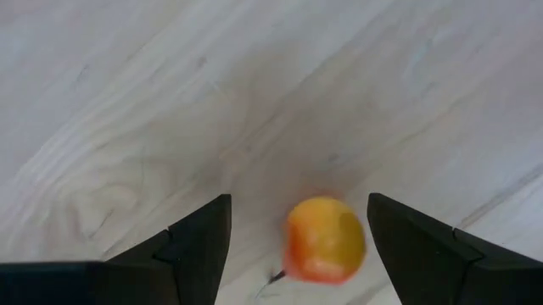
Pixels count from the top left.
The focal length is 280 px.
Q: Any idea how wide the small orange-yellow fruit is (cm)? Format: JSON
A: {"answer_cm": 2.9}
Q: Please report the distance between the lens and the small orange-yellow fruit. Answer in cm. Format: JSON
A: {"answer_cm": 9.6}
